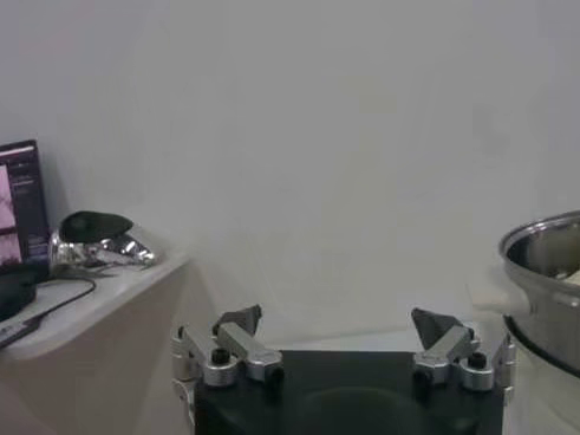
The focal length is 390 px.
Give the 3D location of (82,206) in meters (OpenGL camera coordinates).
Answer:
(-0.399, 0.021, -0.783)

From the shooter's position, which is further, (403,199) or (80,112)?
(80,112)

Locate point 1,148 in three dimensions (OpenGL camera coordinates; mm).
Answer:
(-548, 131, -786)

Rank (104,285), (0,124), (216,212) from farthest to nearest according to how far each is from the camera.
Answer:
(0,124)
(216,212)
(104,285)

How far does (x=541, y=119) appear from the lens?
60.5 centimetres

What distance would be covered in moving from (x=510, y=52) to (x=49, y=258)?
89.4 centimetres

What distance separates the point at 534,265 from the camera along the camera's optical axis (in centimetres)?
41.6

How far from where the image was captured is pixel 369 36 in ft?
2.099

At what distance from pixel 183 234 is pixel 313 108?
33.3 centimetres

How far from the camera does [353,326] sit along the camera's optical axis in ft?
2.297

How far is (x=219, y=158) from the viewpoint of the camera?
716 millimetres

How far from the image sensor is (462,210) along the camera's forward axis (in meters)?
0.642

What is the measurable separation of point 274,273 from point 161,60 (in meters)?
0.431

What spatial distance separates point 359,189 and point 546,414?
430 mm

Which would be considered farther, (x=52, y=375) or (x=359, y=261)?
(x=52, y=375)

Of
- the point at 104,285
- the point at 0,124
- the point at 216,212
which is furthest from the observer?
the point at 0,124

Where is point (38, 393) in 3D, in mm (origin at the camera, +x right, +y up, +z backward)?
(-531, -372, -858)

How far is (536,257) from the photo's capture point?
1.372ft

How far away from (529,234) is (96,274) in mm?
652

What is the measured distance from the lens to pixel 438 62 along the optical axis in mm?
624

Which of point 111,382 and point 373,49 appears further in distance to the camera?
point 111,382

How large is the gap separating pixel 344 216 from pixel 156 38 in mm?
459

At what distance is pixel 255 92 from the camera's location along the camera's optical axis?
27.10 inches
